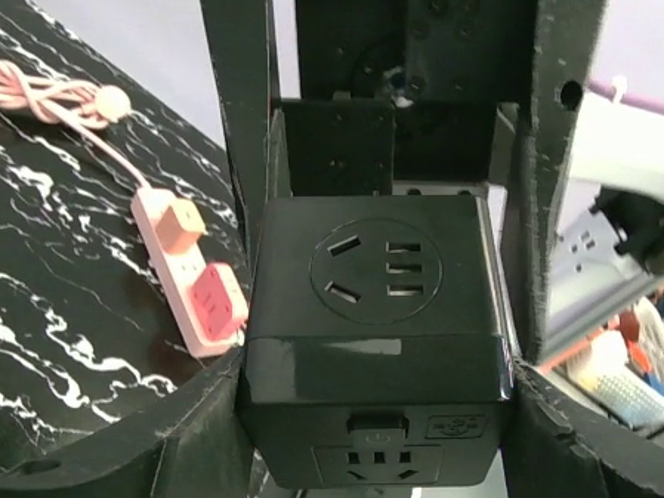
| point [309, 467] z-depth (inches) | 6 |
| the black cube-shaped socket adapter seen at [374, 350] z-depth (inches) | 5 |
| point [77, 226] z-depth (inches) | 24 |
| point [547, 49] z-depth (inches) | 7 |
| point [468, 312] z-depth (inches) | 5 |
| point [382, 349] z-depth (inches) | 5 |
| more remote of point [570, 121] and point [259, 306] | point [570, 121] |
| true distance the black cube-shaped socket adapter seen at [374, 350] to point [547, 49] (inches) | 4 |
